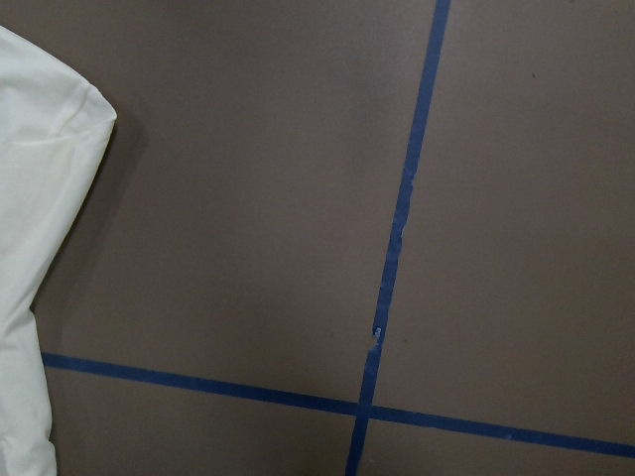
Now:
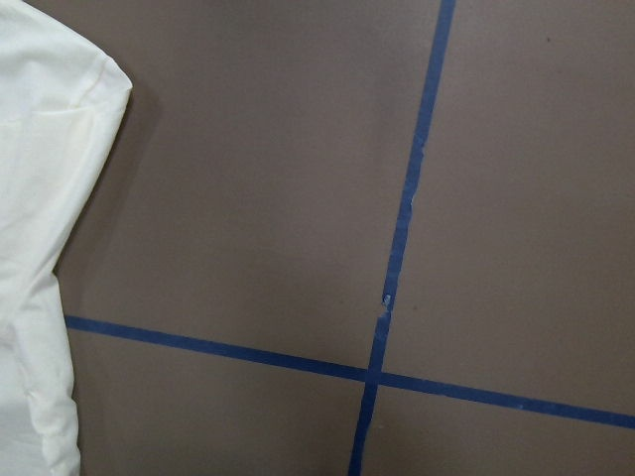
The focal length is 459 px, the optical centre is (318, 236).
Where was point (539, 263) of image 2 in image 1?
[526, 294]
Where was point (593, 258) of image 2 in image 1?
[578, 289]
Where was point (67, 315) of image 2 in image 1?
[46, 354]
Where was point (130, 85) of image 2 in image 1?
[114, 115]
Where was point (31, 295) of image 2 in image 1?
[6, 333]
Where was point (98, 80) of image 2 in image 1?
[80, 109]
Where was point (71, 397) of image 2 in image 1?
[49, 439]
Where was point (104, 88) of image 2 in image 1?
[86, 117]
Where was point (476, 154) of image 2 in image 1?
[465, 186]
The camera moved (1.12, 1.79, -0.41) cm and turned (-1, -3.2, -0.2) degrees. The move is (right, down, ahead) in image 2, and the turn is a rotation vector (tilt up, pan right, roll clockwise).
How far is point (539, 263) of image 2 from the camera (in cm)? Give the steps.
Match in image 1: (526, 294)
Lens distortion: small
With the camera's turn undone = (526, 294) rotated by (1, 3.2, 0.2) degrees = (557, 288)
Parallax in y = 288 − 263 = 25 px
Pixels from centre = 288 − 236 = 52 px
Depth = (focal length × move down − pixels from centre × move ahead) / parallax = (459 × 1.79 − 52 × (-0.41)) / 25 = (821.61 − (-21.32)) / 25 = 842.93 / 25 = 33.7 cm
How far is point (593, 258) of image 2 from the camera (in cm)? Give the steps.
Match in image 1: (578, 289)
Lens distortion: small
With the camera's turn undone = (578, 289) rotated by (1, 3.2, 0.2) degrees = (612, 284)
Parallax in y = 284 − 258 = 26 px
Pixels from centre = 284 − 236 = 48 px
Depth = (focal length × move down − pixels from centre × move ahead) / parallax = (459 × 1.79 − 48 × (-0.41)) / 26 = (821.61 − (-19.68)) / 26 = 841.29 / 26 = 32.4 cm
